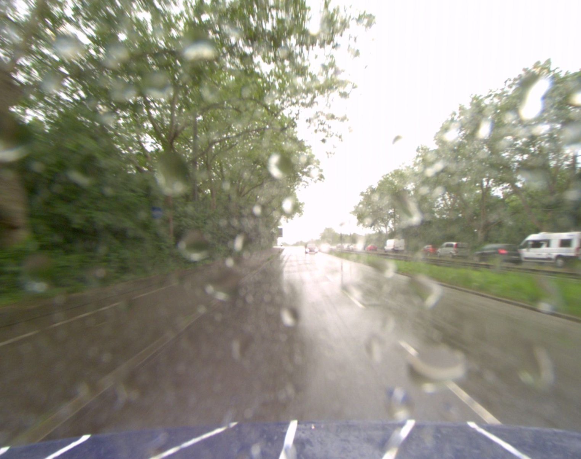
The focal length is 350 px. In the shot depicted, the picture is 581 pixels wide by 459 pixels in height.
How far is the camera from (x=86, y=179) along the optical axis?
11.6 m

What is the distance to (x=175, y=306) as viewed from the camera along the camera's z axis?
8798mm

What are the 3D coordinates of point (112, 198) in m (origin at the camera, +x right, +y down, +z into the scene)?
(-6.06, -1.02, 11.98)

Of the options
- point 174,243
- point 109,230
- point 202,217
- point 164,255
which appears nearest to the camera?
point 109,230

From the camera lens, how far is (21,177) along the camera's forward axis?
891cm

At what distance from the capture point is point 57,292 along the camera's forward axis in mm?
9419

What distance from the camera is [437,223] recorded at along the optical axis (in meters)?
61.9

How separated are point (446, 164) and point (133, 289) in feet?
122

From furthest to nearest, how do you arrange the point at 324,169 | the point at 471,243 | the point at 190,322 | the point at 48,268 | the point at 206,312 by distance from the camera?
the point at 471,243
the point at 324,169
the point at 48,268
the point at 206,312
the point at 190,322

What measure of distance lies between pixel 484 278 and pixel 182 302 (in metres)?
9.14

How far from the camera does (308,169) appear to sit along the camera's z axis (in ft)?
129

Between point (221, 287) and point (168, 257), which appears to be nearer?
point (221, 287)

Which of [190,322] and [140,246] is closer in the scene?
[190,322]

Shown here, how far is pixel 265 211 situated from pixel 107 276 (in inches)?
2092

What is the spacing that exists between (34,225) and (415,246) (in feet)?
211

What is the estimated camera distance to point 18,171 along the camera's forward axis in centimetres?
891

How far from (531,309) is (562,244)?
70.6ft

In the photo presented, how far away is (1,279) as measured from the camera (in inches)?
320

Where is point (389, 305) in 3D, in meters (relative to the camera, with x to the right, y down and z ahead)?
(2.66, 2.04, 9.16)

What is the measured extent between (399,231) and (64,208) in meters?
70.1

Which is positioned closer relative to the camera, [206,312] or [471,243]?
[206,312]

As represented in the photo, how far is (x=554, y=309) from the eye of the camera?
707 centimetres

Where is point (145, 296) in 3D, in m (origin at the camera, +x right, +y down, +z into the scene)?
(-4.28, 2.00, 10.17)
